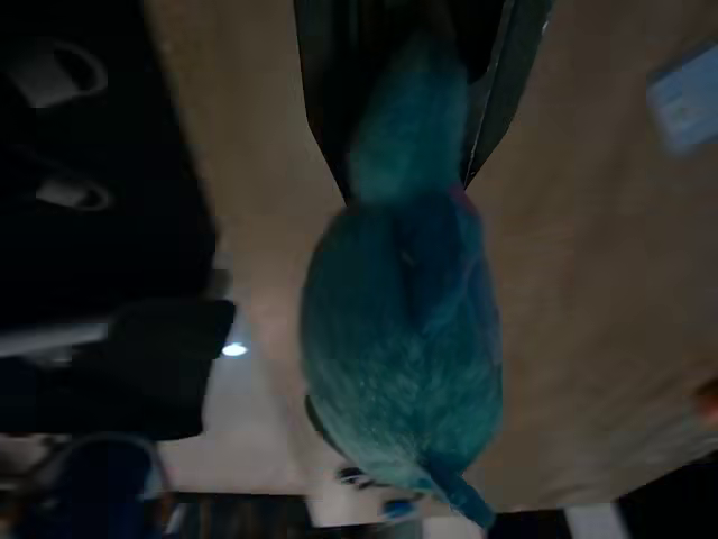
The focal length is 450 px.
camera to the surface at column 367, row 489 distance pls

30.2 in

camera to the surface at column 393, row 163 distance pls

2.5 in

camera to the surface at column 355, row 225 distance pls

2.7 in

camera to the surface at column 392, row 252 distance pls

2.6 in

